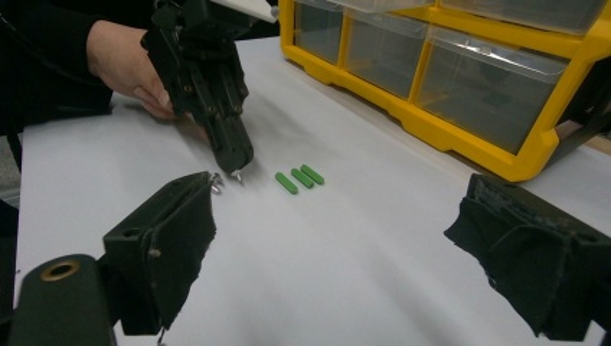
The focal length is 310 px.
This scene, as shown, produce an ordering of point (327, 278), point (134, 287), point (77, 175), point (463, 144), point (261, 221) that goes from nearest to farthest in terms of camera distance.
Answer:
1. point (134, 287)
2. point (327, 278)
3. point (261, 221)
4. point (77, 175)
5. point (463, 144)

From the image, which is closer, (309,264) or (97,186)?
(309,264)

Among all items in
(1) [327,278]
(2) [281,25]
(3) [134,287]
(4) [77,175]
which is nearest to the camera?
(3) [134,287]

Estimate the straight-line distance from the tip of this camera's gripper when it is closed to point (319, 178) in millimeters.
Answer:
147

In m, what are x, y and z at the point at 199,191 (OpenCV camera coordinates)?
(-0.029, 0.005, 0.086)

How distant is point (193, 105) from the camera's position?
23.9 centimetres

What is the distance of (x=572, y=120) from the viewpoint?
0.833 ft

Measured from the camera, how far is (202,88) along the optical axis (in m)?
0.238

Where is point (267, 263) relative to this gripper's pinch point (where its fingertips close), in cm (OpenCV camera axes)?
(-3.2, 4.8, 8.3)

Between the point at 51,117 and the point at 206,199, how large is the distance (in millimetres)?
328

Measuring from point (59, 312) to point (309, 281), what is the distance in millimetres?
149

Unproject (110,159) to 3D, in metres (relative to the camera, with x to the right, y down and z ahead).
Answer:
(-0.168, -0.012, 0.270)

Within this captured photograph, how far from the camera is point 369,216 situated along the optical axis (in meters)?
0.233

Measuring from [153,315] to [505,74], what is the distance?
11.38 inches

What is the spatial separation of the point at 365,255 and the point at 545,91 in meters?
0.182

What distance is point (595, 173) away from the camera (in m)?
0.295

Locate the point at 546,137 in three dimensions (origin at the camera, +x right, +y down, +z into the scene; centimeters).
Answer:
(18.2, -2.7, 23.3)

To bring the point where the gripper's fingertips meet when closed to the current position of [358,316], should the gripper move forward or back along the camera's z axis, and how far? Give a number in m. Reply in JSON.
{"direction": "forward", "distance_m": 0.058}

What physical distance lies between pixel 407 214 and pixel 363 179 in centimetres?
4.8

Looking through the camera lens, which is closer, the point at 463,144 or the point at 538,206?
the point at 538,206

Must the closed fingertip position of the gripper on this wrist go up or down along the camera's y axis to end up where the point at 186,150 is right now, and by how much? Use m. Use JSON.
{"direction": "up", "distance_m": 0.029}

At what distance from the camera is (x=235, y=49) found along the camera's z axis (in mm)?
272

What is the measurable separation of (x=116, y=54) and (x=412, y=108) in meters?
0.293

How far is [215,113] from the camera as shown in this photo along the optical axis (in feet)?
0.792

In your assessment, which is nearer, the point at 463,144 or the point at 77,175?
the point at 77,175

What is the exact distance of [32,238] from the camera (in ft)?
0.657

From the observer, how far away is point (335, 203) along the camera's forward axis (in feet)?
0.794
